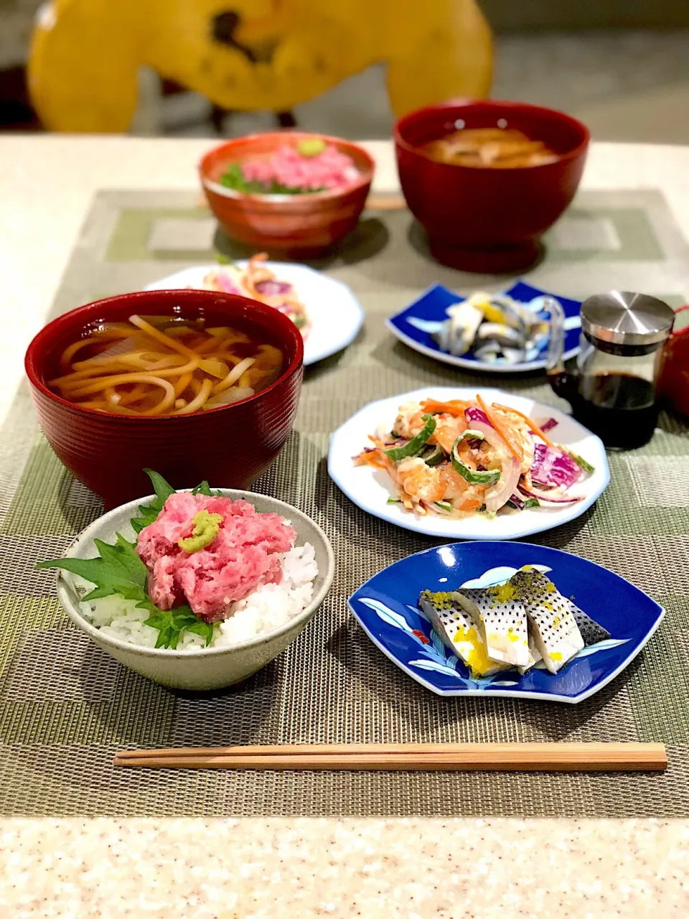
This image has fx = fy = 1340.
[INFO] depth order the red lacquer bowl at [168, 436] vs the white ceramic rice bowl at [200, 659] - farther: the red lacquer bowl
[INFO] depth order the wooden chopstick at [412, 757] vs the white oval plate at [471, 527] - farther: the white oval plate
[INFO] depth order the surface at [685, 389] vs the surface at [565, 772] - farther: the surface at [685, 389]
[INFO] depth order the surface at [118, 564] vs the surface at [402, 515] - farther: the surface at [402, 515]
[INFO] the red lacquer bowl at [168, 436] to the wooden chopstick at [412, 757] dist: 19.6 cm
